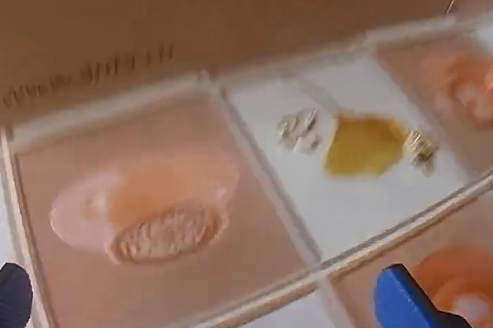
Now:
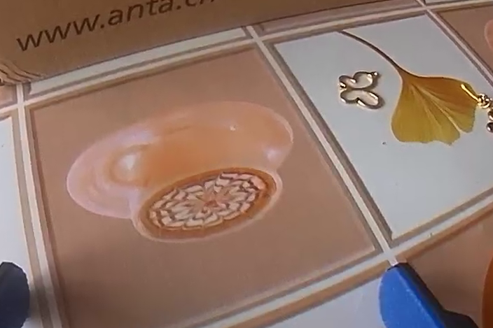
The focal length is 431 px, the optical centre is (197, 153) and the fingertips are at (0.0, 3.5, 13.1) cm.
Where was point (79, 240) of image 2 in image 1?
[63, 268]
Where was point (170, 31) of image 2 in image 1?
[133, 83]
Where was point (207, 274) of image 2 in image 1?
[168, 294]
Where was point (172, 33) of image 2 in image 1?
[135, 84]
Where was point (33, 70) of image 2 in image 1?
[14, 119]
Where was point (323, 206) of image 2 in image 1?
[263, 235]
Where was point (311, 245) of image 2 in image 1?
[253, 268]
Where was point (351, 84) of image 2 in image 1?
[292, 125]
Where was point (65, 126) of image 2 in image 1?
[46, 171]
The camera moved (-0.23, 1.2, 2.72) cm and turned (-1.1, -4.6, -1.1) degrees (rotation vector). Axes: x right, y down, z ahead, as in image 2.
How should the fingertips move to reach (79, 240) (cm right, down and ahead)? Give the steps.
Same point in image 1: (63, 268)
Lens distortion: too large to triangulate
Depth ≈ 12.0 cm
Right of the camera = (x − centre x) × depth / focal length = (79 − 197) × 12.0 / 431 = -3.3 cm
Down from the camera = (y − centre y) × depth / focal length = (240 − 153) × 12.0 / 431 = 2.4 cm
From the fingertips = (right, down, depth) − fingertips = (-3.3, 2.4, 12.0) − (0.0, 3.5, 13.1) = (-3.3, -1.1, -1.1) cm
Between the fingers? maybe
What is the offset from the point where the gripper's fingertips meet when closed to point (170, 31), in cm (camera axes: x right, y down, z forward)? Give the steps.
Same point in image 1: (133, 83)
Lens distortion: small
With the camera's turn undone = (133, 83) rotated by (1.1, 4.6, 1.1) degrees = (169, 74)
Shift in y = 74 − 31 = 43 px
Pixels from centre = 74 − 153 = -79 px
Depth = (focal length × move down − pixels from centre × move ahead) / shift = (431 × 1.2 − (-79) × 2.72) / 43 = (517.2 − (-214.88)) / 43 = 732.08 / 43 = 17.0 cm
Right of the camera ≈ -1.1 cm
Down from the camera ≈ -5.0 cm
From the fingertips = (right, down, depth) − fingertips = (-1.1, -5.0, 17.0) − (0.0, 3.5, 13.1) = (-1.1, -8.5, 3.9) cm
Between the fingers? no
